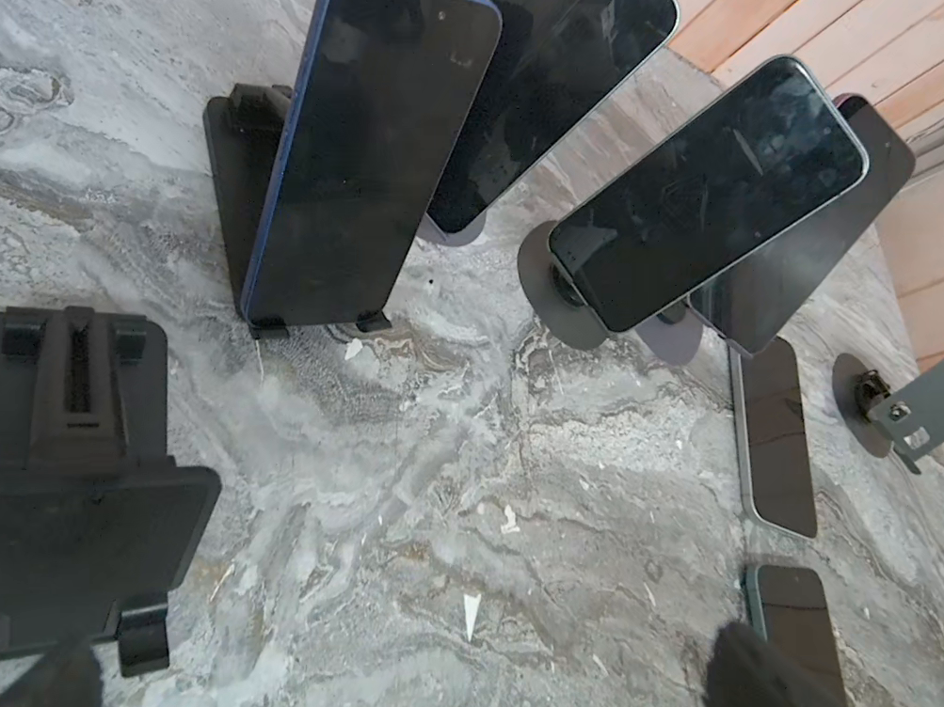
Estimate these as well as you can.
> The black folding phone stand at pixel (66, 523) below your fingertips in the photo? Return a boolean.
false
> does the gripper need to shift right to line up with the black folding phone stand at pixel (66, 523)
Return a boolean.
false
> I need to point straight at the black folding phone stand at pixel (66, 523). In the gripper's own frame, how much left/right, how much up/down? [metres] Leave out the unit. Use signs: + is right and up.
[-0.086, -0.034]
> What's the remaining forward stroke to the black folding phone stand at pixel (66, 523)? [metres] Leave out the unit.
0.063
